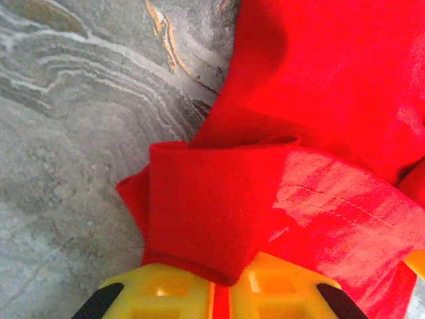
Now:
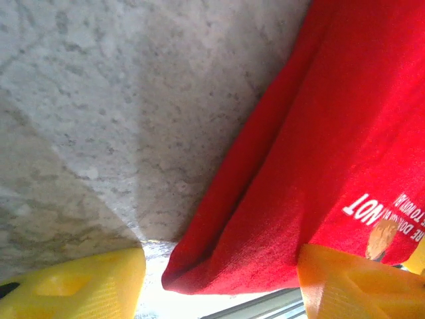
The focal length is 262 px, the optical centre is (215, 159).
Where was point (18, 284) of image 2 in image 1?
on the gripper
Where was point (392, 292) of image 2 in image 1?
on the gripper
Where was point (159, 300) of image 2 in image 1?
out of view
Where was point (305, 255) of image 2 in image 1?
on the gripper
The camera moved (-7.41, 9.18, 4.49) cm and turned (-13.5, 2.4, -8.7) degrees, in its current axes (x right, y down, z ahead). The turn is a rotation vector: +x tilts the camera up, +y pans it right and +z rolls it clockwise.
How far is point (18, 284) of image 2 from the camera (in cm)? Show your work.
In image 1: it moves with the camera, so can't triangulate
Estimated depth ≈ 6.4 cm
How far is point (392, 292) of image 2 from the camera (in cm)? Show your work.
In image 1: it moves with the camera, so can't triangulate
Estimated depth ≈ 6.2 cm
